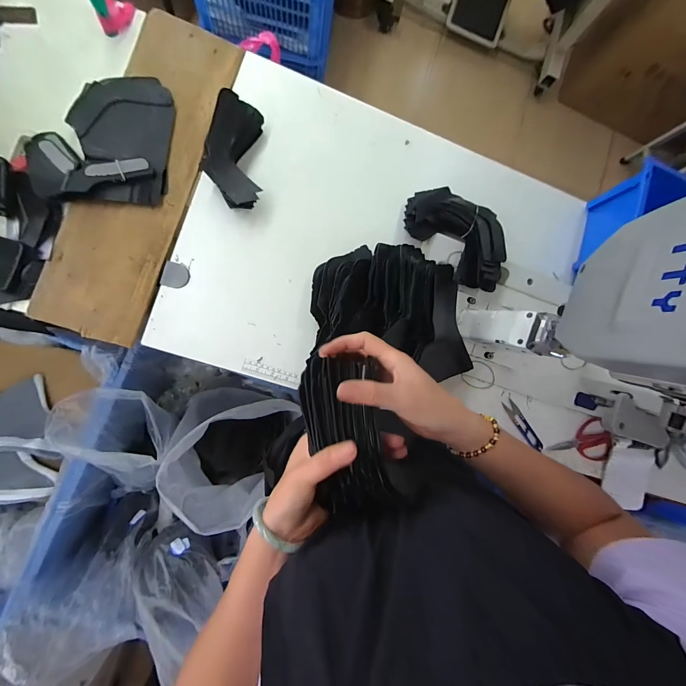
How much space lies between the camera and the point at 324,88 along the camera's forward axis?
1.908 feet

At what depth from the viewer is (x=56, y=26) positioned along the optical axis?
537 mm

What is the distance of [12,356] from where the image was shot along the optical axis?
792 mm

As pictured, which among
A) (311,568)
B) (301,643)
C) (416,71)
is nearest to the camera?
(301,643)

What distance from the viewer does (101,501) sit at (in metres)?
0.786

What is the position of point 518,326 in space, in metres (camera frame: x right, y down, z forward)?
(0.251, -0.024, 0.443)

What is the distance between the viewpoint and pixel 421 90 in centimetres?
191.2

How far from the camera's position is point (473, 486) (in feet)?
0.902

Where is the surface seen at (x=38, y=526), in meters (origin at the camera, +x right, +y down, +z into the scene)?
(-0.653, 0.393, 0.666)

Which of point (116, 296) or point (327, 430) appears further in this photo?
point (116, 296)

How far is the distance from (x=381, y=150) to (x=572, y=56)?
7.312 ft

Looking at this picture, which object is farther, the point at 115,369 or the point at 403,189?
the point at 115,369

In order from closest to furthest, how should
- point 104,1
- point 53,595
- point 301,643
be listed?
point 301,643 → point 104,1 → point 53,595

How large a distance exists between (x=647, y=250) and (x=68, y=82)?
2.775ft

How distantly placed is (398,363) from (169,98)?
24.14 inches

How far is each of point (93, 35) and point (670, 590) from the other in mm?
1004

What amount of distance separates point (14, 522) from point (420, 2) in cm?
275.2

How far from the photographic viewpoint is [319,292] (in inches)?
20.71

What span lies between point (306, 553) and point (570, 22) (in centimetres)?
258.3

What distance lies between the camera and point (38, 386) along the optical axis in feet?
2.598

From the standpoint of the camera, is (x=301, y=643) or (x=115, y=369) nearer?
(x=301, y=643)

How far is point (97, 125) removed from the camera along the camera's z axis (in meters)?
0.507

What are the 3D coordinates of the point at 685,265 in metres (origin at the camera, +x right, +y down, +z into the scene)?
(0.208, -0.047, 0.189)
